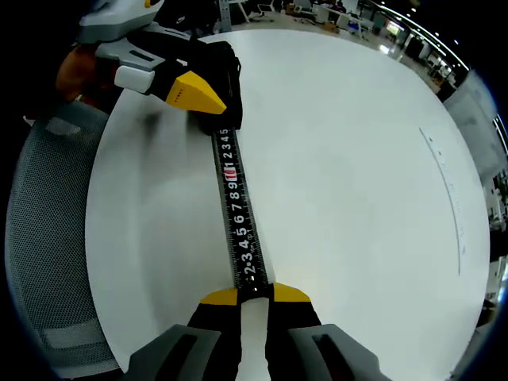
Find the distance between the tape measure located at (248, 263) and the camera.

Close to 111 millimetres.

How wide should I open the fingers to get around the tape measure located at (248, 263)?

Probably around 21 millimetres.

